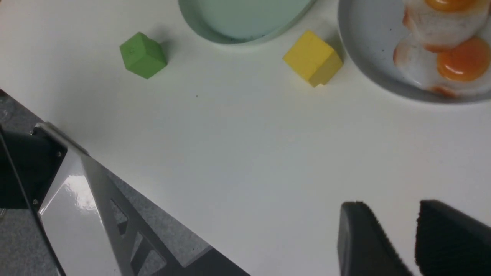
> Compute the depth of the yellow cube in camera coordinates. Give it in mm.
303 mm
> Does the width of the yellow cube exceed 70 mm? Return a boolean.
false
